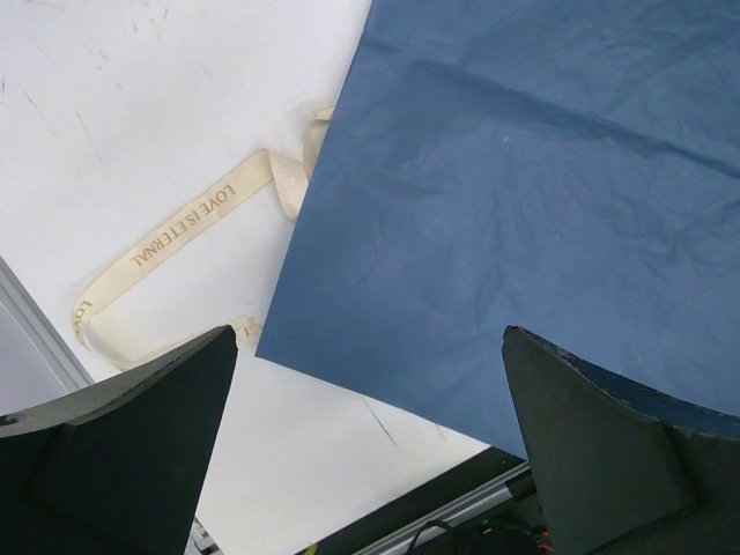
**Question:** Would the surface at column 89, row 419 be more than 0.1 metres from the camera in this shot? Write 1 for yes and 0 for no.
**Answer:** 0

**Question:** How far away does the surface at column 604, row 206 sit from the point where this was shot, in m? Number only.
**Answer:** 0.336

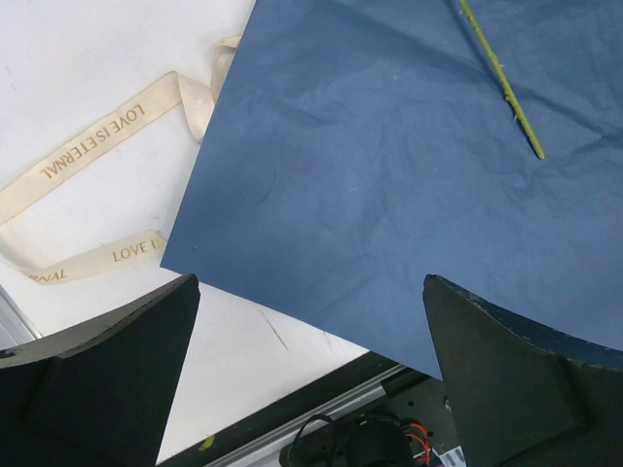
**Question:** Would the surface at column 30, row 43 be more than 0.2 metres from the camera in this shot? Write 1 for yes and 0 for no.
**Answer:** 1

**Question:** How far away does the surface at column 211, row 323 sit from the point where this was shot, in m? Number only.
**Answer:** 0.369

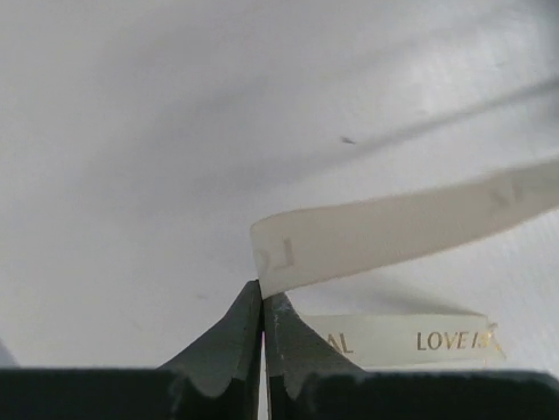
**Question:** Would the surface at column 240, row 232 be more than 0.6 metres from the camera in this shot? Write 1 for yes and 0 for no.
**Answer:** 0

**Question:** How far away does the surface at column 373, row 346 sit from the point where this was shot, in m? Number only.
**Answer:** 0.263

